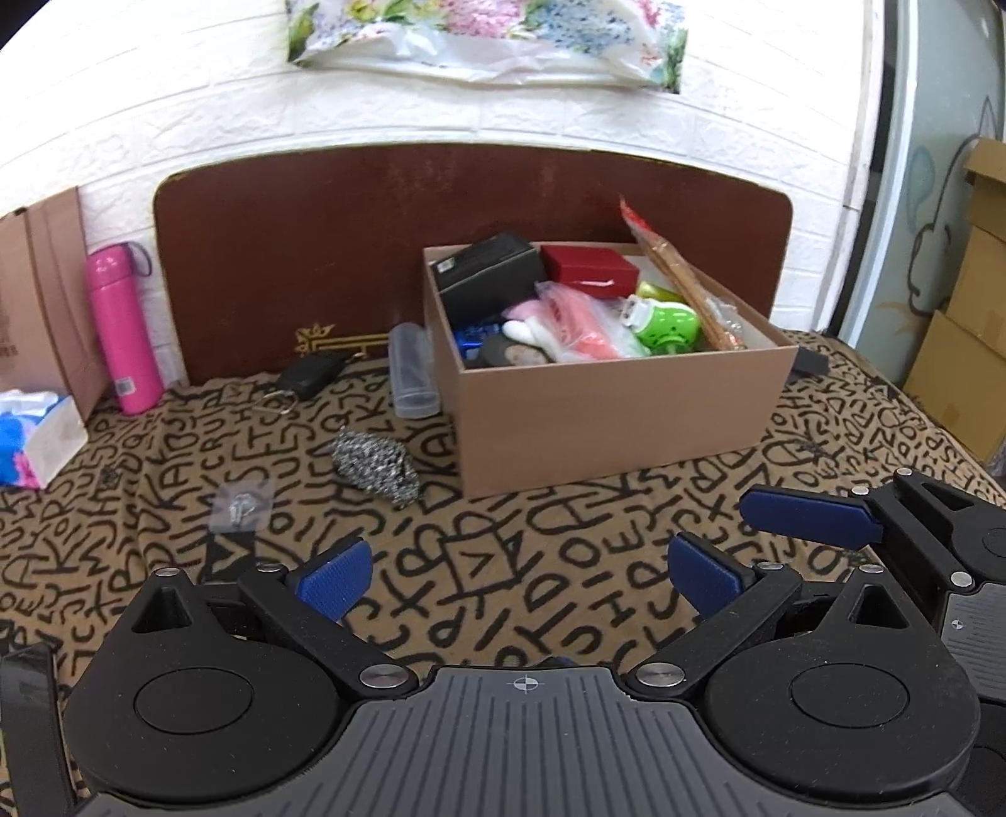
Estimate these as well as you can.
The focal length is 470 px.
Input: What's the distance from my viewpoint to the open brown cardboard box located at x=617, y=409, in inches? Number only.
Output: 13.7
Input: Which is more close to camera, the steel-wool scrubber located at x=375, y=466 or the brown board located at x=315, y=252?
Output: steel-wool scrubber
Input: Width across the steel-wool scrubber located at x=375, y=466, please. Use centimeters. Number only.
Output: 4.6
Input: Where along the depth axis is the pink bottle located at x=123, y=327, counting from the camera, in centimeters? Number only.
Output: 37.7
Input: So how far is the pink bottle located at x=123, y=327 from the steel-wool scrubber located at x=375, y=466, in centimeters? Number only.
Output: 36.6
